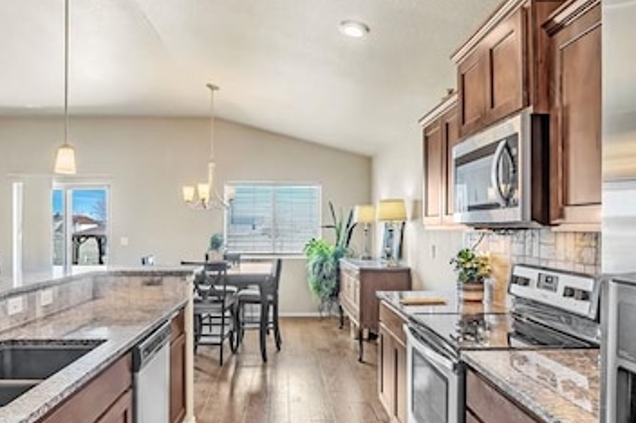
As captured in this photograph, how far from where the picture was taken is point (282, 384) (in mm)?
4779

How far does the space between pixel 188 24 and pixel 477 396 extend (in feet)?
11.5

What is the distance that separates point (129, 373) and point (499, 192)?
1.68m

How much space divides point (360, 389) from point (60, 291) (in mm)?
2514

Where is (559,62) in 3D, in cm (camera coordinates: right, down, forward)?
(85, -53, 210)

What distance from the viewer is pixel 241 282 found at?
587 cm

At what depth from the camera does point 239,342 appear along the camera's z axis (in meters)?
6.09

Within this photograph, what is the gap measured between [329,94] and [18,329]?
3707mm

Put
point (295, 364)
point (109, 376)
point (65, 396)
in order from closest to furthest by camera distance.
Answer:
point (65, 396), point (109, 376), point (295, 364)

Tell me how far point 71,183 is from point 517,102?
731 cm

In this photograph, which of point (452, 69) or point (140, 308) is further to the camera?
point (452, 69)

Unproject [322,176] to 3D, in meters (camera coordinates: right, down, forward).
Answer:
(0.05, -0.51, 8.41)

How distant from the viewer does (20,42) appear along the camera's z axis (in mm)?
5005

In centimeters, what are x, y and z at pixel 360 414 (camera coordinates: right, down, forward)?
(29, 143, 402)

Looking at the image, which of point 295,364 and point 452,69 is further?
point 295,364

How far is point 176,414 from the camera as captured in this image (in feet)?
11.1

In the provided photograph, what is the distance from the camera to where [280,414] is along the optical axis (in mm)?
3995

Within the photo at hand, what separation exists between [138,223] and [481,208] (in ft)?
21.4

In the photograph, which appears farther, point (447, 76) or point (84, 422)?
point (447, 76)

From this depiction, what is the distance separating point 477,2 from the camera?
2858 millimetres

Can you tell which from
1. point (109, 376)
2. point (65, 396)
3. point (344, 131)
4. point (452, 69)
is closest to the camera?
point (65, 396)

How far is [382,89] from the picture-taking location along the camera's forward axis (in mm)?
4818

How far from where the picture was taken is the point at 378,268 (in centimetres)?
605
